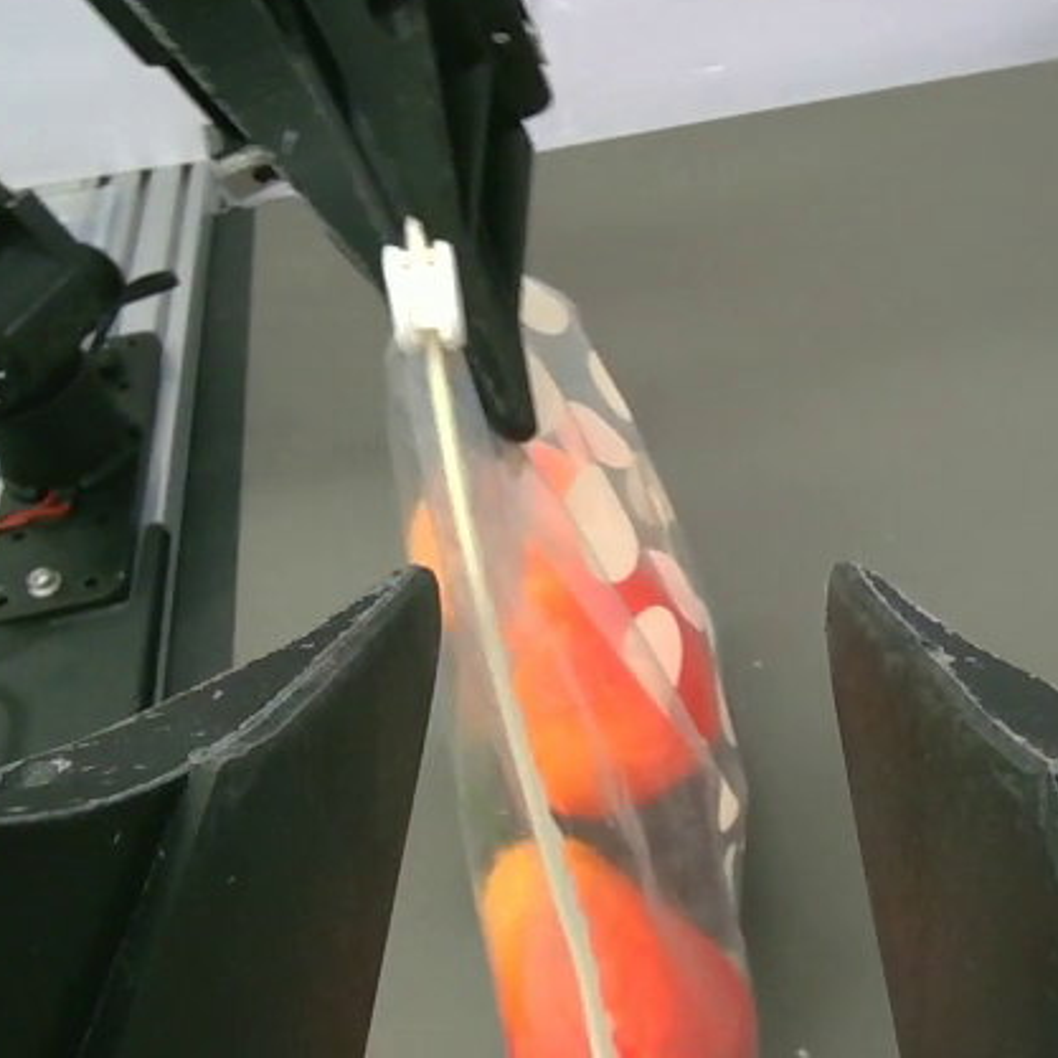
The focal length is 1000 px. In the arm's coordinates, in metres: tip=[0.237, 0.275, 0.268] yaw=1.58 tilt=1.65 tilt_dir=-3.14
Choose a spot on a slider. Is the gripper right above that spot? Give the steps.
Slider: at (424, 293)
Where the gripper would land: (661, 1054)
Offset right in the picture ~ -0.031 m
Offset up in the picture ~ 0.033 m
Picture right, in the arm's axes = (cos(yaw), sin(yaw)) = (cos(1.58), sin(1.58)) = (-0.009, 1.000)
Picture up, in the arm's axes = (-sin(yaw), cos(yaw)) = (-1.000, -0.009)
Move = offset right * picture right + offset up * picture up = -0.031 * (-0.009, 1.000) + 0.033 * (-1.000, -0.009) = (-0.033, -0.031) m
Target = tip + move = (0.237, 0.275) + (-0.033, -0.031) = (0.204, 0.244) m
Length of the move = sqrt((-0.033)**2 + (-0.031)**2) = 0.045 m
Lined up (within 0.02 m)? 0.045 >= 0.02, so no
